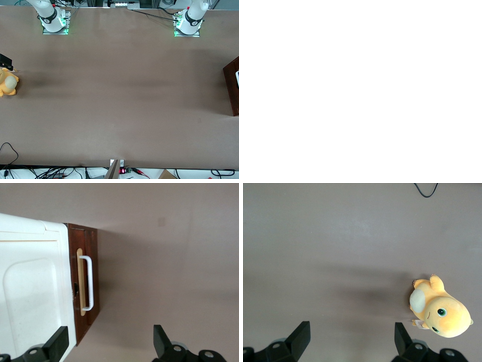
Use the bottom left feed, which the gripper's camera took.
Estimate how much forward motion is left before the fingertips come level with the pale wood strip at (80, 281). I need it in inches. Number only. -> 10.2
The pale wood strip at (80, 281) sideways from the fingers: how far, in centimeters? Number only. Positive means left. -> 10.3
